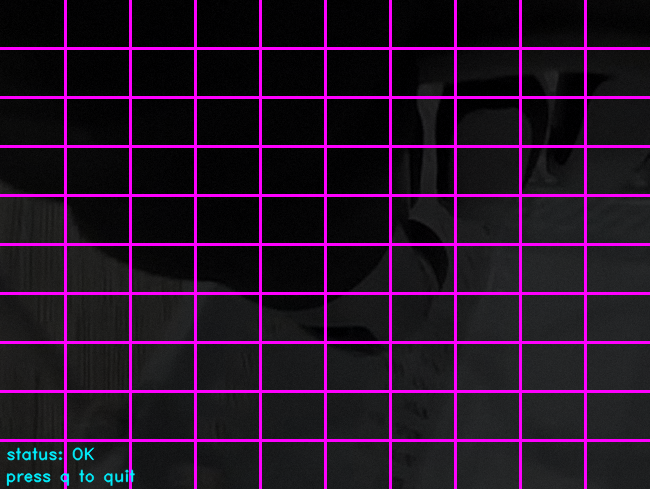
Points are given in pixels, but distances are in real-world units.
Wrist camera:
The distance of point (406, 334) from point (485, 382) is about twenty-three centimetres.
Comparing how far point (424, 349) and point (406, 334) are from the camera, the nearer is point (406, 334).
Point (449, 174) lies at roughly ten centimetres from the camera.
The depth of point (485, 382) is thirty-three centimetres.
